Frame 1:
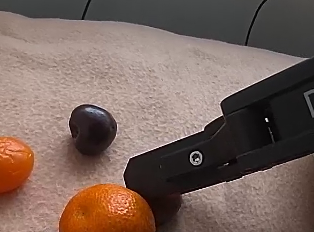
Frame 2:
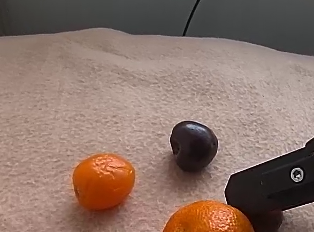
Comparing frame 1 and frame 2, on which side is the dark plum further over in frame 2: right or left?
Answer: right
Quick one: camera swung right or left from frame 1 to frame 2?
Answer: left
